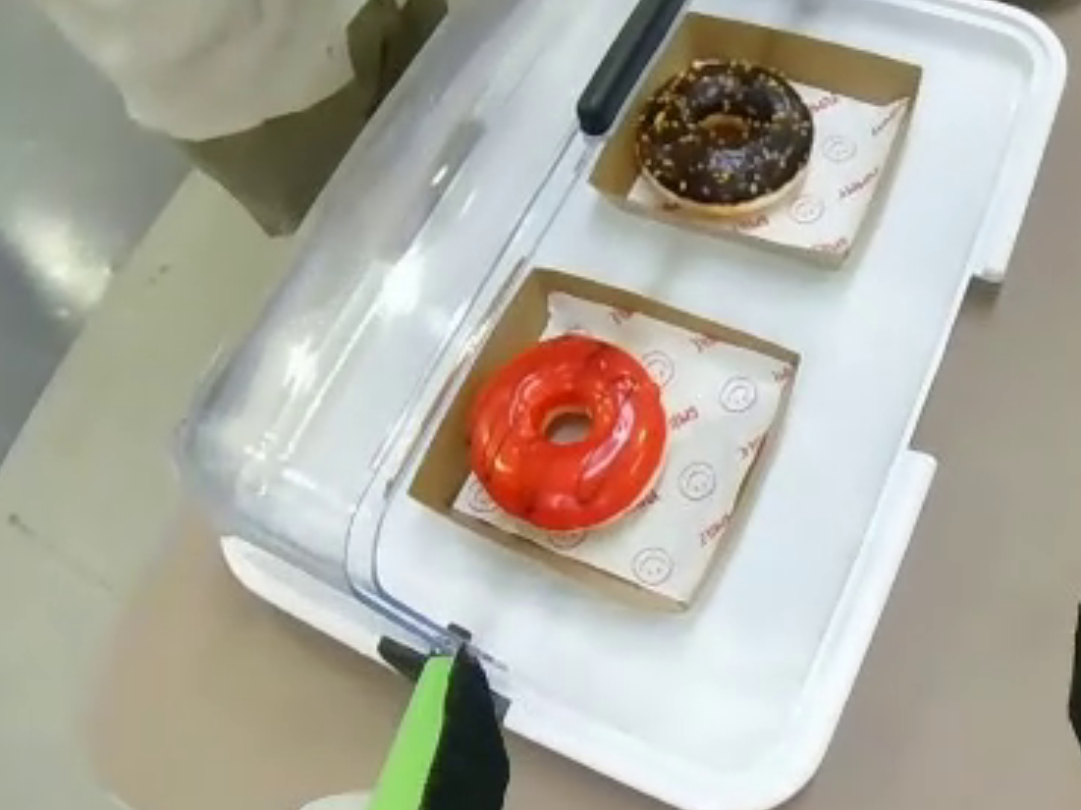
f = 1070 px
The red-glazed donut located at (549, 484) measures 3.5 inches across.
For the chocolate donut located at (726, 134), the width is 3.5 inches.
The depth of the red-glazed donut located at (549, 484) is 18.0 inches.
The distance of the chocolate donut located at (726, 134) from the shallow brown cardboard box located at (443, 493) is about 9.1 inches.
